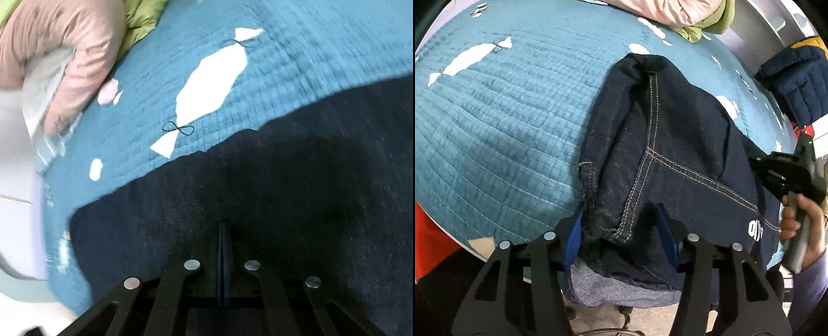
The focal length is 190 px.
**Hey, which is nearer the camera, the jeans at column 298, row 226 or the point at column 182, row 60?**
jeans at column 298, row 226

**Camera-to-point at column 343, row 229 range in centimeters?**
8.2

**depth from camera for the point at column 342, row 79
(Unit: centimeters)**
10.1

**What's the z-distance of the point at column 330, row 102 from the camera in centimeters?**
10.3

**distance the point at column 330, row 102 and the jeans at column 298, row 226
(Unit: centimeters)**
8.4

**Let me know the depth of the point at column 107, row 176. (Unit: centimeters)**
26.2

